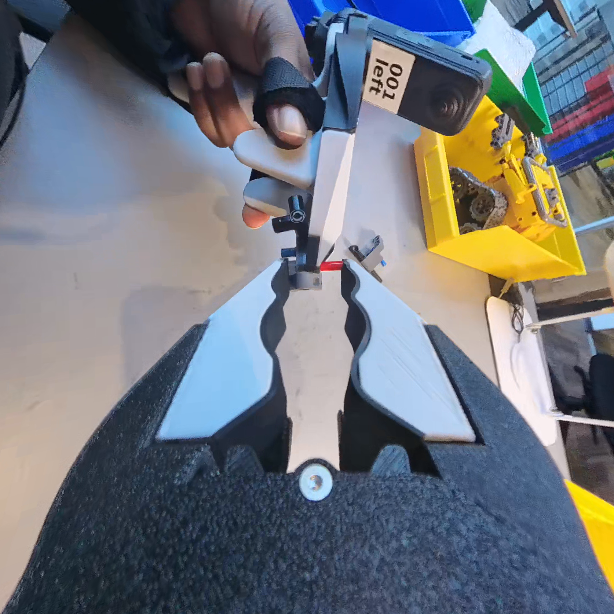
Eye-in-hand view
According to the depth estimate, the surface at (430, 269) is 40 cm from the camera.
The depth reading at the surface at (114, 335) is 19 cm.
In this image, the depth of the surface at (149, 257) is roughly 21 cm.
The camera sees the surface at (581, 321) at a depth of 295 cm.
